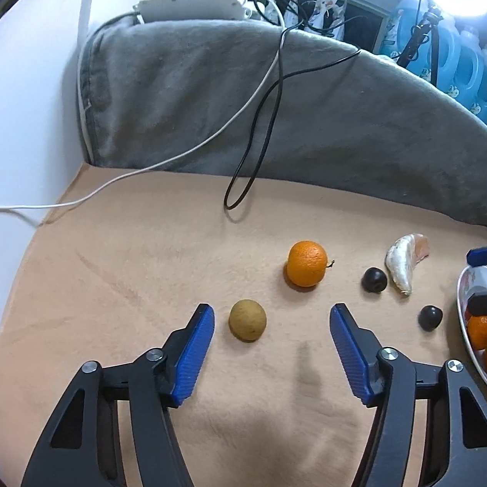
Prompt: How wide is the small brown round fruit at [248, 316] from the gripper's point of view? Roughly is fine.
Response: 25 mm

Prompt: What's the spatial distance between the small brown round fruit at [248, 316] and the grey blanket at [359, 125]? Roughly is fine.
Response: 240 mm

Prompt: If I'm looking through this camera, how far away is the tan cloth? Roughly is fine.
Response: 165 mm

